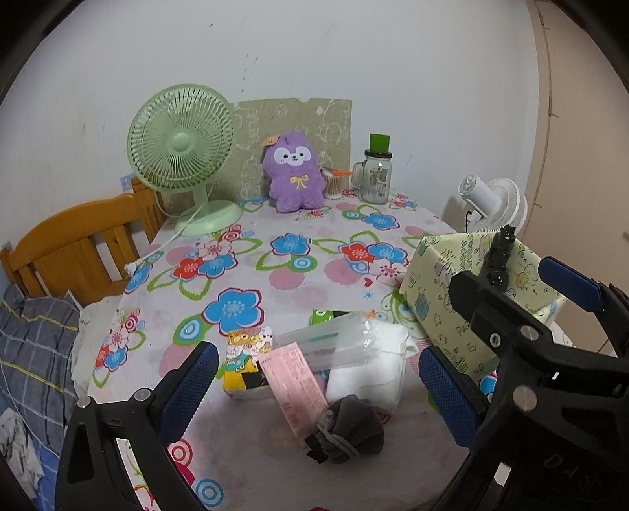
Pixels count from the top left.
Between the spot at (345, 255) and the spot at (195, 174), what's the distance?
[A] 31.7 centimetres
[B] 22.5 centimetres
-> [A] 31.7 centimetres
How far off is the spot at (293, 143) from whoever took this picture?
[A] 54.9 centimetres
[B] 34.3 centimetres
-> [A] 54.9 centimetres
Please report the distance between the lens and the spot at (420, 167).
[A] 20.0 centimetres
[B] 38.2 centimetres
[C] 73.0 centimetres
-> [C] 73.0 centimetres
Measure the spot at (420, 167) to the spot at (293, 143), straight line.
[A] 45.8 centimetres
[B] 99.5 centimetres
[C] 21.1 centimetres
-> [A] 45.8 centimetres
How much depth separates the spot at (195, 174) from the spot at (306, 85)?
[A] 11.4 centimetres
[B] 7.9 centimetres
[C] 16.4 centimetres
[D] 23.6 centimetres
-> [A] 11.4 centimetres
